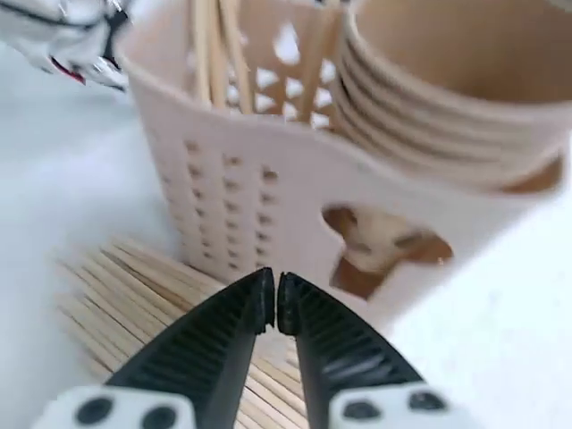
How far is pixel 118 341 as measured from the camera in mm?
226

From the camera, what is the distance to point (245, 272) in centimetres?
22.5

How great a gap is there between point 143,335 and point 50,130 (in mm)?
181

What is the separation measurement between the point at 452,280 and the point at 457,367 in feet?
0.191

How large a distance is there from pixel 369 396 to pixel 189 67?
164mm

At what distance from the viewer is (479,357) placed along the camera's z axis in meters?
0.247

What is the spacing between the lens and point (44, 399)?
20.7 cm

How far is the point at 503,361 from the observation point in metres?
0.248

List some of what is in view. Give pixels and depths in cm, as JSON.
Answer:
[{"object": "cream perforated basket", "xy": [269, 180], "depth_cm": 14.7}]

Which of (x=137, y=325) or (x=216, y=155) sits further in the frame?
(x=137, y=325)

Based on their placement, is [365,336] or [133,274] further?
[133,274]

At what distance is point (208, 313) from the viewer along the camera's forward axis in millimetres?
106

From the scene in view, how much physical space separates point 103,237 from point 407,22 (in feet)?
0.712

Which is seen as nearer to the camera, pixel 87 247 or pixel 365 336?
pixel 365 336

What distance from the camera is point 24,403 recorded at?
20.5 cm

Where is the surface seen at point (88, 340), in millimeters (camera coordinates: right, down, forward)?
(-115, 70, 224)

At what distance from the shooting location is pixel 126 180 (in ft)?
0.943

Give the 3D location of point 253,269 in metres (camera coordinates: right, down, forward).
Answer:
(-0.023, 0.030, 0.217)
